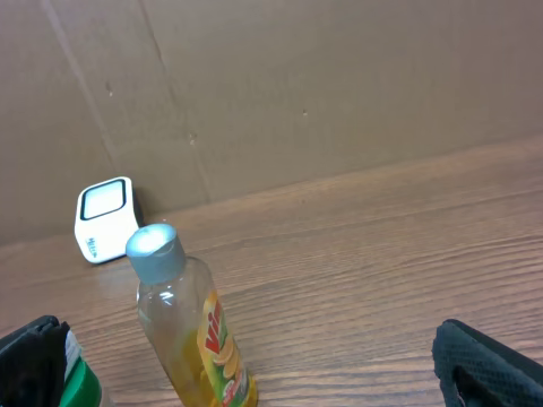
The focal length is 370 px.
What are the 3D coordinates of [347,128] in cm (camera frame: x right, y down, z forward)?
(12.2, -12.0, 58.9)

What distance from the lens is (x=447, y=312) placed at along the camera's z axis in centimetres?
31.7

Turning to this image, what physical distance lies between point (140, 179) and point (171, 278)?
1.549ft

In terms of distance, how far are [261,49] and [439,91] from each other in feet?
0.899

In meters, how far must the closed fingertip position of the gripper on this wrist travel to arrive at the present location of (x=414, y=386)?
0.223

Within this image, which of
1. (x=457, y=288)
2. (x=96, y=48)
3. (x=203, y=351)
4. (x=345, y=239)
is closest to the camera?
(x=203, y=351)

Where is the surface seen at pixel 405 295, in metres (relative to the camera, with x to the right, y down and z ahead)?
(0.125, 0.086, 0.346)

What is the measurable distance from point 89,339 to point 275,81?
42.7 centimetres

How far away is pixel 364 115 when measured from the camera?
580 millimetres

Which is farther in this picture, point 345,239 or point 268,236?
point 268,236

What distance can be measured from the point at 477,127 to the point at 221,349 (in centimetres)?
54.0

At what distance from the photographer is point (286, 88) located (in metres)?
0.564

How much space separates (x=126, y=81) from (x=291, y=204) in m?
0.323

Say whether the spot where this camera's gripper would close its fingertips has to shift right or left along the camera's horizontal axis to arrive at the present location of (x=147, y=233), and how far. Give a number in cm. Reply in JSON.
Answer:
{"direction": "left", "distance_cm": 7.0}

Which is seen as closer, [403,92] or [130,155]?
[403,92]

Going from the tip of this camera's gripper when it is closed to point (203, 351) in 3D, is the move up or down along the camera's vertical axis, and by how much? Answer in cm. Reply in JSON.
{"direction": "down", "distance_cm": 5.7}

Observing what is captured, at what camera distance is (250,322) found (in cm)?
36.1

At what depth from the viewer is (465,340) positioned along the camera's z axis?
83 mm

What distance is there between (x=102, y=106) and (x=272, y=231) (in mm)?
348

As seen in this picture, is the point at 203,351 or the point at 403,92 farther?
the point at 403,92

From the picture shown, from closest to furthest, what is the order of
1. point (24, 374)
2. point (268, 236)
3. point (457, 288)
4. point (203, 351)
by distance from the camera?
point (24, 374) → point (203, 351) → point (457, 288) → point (268, 236)

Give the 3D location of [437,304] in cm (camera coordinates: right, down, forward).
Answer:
(14.6, 8.9, 32.7)

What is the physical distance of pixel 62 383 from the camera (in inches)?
3.65

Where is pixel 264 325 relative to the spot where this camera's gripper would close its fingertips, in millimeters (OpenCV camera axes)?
(-4, 83, 260)

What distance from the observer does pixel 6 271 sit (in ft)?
1.977

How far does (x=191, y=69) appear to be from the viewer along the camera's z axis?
555 millimetres

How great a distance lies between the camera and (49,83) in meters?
0.572
